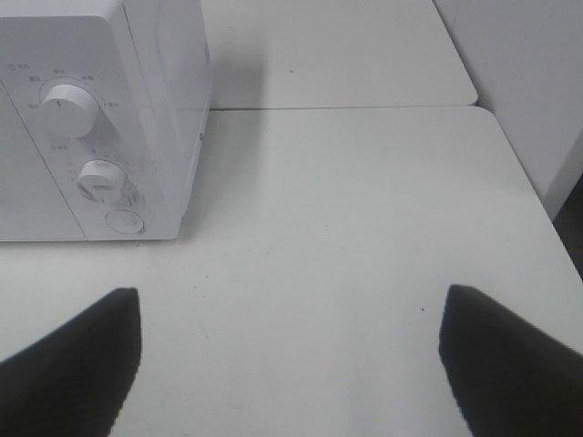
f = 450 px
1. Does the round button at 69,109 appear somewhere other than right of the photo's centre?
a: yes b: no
a
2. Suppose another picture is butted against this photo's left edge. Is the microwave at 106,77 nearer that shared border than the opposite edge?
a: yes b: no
a
